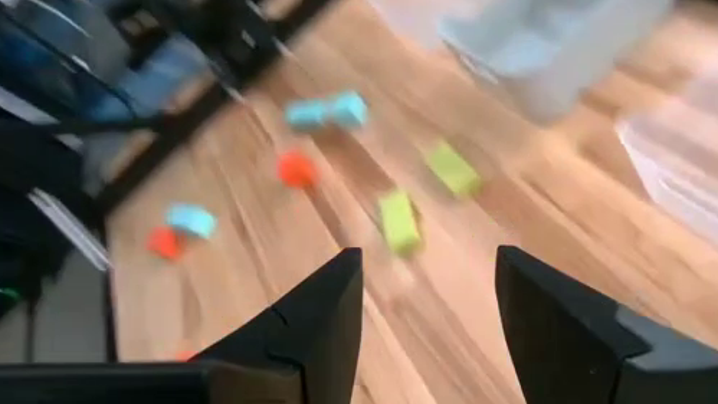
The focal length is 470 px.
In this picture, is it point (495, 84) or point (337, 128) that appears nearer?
point (495, 84)

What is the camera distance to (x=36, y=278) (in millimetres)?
858

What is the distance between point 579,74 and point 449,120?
14.7 centimetres

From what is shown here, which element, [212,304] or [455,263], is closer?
[455,263]

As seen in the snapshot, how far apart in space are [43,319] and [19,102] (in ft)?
8.994

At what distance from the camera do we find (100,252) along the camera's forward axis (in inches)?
30.35

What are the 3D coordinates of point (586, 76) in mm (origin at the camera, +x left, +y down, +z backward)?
(-208, -115, -408)

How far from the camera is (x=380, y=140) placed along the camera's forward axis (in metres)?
0.550

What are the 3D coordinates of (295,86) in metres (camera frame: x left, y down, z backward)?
(0.095, -0.176, -0.714)

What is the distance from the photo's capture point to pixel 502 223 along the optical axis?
0.411 metres

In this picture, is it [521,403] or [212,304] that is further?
[212,304]

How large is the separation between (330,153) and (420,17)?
23.3 cm

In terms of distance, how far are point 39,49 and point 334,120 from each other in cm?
304.4

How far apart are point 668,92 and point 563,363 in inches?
15.81

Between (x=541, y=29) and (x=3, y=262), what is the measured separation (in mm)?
968

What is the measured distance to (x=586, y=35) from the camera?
370mm

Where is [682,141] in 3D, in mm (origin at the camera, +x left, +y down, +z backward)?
(-261, -49, -354)

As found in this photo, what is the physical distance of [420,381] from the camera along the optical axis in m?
0.380

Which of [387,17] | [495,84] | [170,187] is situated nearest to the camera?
[495,84]

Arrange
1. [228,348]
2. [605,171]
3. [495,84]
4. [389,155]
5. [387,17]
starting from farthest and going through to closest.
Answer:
[387,17]
[389,155]
[495,84]
[605,171]
[228,348]

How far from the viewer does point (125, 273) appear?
71.4 cm

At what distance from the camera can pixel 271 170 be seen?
25.16 inches

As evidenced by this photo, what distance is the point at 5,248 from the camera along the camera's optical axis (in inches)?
35.32
